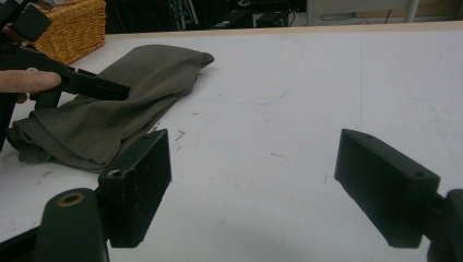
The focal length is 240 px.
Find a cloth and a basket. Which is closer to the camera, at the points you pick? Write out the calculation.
Cloth: pixel (115, 109), depth ~ 25.0 cm
Basket: pixel (73, 25), depth ~ 43.6 cm
Compare the depths: 25.0 < 43.6
Answer: cloth
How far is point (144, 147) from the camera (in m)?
0.079
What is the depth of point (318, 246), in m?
0.135
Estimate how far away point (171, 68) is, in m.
0.297
